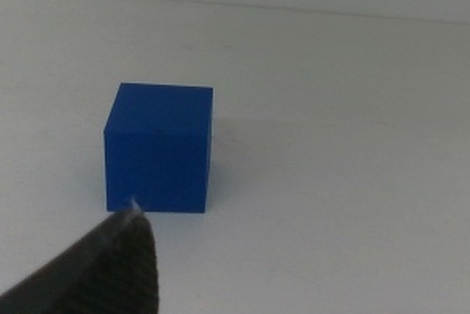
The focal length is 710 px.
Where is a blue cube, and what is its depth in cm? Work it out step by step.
Position in the image: (157, 131)
Edge pixels: (154, 211), (159, 85)
Apparent span = sqrt((159 - 154)**2 + (211 - 85)**2) = 126 px
Actual span ~ 7.0 cm
Depth = focal length * actual span / apparent span = 710 * 7.0 / 126 = 39.4 cm
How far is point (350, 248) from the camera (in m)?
0.373
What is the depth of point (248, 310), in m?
0.327
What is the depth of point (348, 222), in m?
0.393
